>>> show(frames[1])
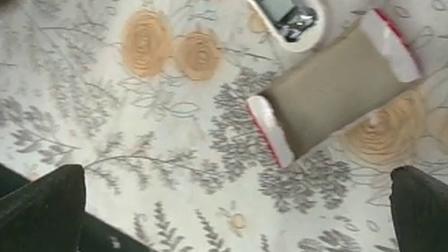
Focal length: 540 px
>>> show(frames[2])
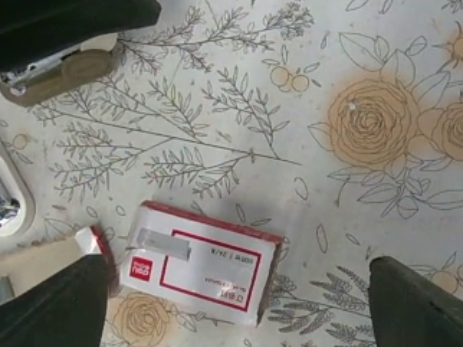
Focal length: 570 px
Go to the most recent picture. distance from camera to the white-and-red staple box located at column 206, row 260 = 251 millimeters
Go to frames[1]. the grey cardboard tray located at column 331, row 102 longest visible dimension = 77 millimeters
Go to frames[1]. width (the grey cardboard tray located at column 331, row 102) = 35 millimeters
